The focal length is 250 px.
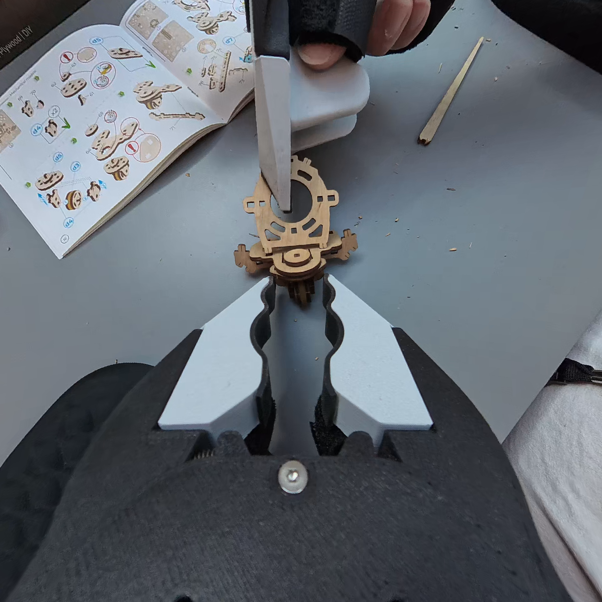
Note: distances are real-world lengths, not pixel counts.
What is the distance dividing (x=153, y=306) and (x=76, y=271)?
0.201ft

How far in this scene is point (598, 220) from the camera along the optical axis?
16.3 cm

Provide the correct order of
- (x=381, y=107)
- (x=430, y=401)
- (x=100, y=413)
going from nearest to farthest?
(x=430, y=401)
(x=100, y=413)
(x=381, y=107)

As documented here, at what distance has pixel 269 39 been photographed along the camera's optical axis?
0.107 metres

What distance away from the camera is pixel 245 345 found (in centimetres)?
8.7

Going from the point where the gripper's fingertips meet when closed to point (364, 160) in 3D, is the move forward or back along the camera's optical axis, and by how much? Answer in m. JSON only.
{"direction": "forward", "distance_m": 0.027}

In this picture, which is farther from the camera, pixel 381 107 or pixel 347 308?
pixel 381 107

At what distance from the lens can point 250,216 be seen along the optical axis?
0.574ft

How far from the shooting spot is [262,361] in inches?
3.18

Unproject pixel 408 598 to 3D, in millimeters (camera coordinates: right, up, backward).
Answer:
(16, -44, -37)

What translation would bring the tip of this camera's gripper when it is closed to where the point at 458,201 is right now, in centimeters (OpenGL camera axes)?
(10.7, 5.3, -1.8)

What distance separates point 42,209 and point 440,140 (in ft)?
0.945

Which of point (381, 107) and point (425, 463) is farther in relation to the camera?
point (381, 107)

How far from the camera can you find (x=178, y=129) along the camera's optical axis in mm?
179

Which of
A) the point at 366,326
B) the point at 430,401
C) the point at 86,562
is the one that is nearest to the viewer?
the point at 86,562

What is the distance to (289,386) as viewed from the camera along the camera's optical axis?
152mm

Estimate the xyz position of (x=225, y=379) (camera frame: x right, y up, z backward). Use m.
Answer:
(-0.022, -0.023, -0.075)

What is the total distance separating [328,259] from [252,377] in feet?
0.360

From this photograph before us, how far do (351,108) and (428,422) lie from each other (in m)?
0.146

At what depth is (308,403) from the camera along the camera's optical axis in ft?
0.490

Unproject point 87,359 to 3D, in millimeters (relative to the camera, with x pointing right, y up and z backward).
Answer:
(-135, -37, -159)

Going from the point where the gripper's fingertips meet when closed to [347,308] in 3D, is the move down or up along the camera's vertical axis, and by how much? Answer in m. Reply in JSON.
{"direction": "down", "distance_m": 0.017}

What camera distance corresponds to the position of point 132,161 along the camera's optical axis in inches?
7.01

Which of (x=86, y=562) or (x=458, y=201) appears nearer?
(x=86, y=562)

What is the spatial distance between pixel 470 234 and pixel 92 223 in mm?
255

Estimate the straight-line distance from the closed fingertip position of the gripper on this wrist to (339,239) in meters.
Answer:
0.033

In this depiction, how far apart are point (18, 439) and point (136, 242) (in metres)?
0.137
